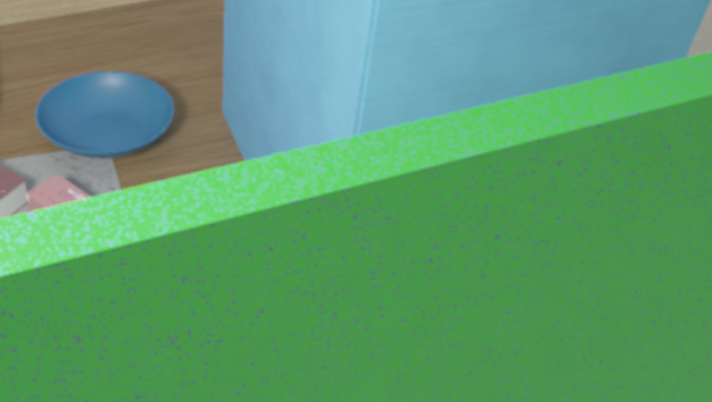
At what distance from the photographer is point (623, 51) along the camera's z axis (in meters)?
0.786

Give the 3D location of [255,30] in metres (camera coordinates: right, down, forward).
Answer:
(-0.110, -0.184, 0.950)

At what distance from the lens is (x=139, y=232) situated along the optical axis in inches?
8.64

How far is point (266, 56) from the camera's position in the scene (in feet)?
3.041

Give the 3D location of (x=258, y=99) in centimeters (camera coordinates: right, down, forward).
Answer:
(-11.1, -11.5, 98.4)

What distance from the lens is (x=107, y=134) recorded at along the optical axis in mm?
1088

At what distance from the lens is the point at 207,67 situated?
48.47 inches

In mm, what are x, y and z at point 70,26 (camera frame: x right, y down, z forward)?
(-425, -261, 1273)

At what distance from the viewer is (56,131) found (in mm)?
1067

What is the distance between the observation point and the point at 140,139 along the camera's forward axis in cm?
108.9

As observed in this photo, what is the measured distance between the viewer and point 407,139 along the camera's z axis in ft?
0.857

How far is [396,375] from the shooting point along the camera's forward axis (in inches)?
12.71
